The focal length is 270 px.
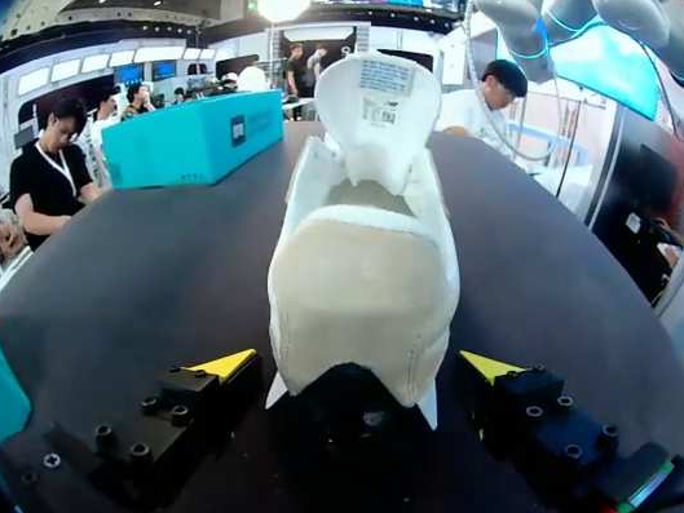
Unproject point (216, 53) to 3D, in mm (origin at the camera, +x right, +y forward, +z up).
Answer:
(-3209, 4861, 4974)

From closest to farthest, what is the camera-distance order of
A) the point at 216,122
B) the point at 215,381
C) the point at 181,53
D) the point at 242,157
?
the point at 215,381 < the point at 216,122 < the point at 242,157 < the point at 181,53

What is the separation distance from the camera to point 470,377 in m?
0.086

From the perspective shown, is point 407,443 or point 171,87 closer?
point 407,443

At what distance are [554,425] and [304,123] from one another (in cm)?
101.2

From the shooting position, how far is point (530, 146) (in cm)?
218.1

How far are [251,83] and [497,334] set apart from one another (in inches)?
191.72

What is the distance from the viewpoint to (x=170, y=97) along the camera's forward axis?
4127 millimetres

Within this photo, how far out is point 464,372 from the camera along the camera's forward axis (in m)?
0.091

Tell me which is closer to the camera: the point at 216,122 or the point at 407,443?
the point at 407,443

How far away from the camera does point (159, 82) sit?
414.4cm

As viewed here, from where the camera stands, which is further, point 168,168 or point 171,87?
point 171,87

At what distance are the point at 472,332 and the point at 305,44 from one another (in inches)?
254.00

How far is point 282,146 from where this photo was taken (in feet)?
1.967

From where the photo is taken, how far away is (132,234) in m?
0.286

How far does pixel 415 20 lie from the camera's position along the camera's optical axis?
4366 mm

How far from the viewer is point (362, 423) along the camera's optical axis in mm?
132

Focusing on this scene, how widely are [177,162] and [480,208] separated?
1.608ft

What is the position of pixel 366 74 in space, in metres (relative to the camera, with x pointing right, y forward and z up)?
(0.013, 0.138, 0.109)

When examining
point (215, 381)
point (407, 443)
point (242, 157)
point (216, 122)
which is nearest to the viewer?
point (215, 381)

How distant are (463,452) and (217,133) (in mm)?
495

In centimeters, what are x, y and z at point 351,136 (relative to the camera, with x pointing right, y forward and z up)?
(0.5, 17.2, 8.1)

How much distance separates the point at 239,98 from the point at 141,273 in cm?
36.9
